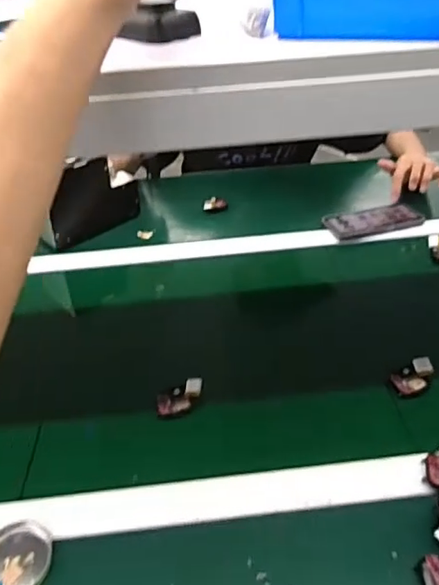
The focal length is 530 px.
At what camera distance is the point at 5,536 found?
20.86 inches

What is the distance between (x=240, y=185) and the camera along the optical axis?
111.0 centimetres

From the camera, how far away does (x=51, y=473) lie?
0.59 meters

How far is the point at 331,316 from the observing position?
4.018ft

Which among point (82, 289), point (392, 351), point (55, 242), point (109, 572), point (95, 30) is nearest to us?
point (95, 30)

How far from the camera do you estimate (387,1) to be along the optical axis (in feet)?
1.06

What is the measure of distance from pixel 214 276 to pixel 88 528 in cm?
71.3

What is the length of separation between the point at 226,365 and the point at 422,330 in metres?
0.44

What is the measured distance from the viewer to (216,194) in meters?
1.11

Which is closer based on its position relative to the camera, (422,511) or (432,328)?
(422,511)

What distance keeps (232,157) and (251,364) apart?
0.48 metres

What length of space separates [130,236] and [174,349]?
356 mm

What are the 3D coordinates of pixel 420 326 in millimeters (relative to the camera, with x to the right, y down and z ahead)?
(430, 65, 1145)

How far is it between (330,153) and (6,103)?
111.6 cm

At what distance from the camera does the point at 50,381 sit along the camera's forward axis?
1.00 meters

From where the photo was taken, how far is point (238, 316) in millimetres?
1242

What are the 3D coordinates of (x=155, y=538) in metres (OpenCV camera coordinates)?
(-0.058, 0.220, 0.528)

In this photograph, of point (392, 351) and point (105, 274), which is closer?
point (105, 274)

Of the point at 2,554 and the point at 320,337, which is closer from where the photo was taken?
the point at 2,554

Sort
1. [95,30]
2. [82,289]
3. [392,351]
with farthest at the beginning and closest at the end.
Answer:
[392,351] > [82,289] > [95,30]

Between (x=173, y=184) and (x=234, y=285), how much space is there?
264 millimetres

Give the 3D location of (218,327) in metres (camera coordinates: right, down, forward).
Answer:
(-0.002, 0.072, 1.233)

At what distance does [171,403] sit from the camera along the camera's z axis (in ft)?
2.10
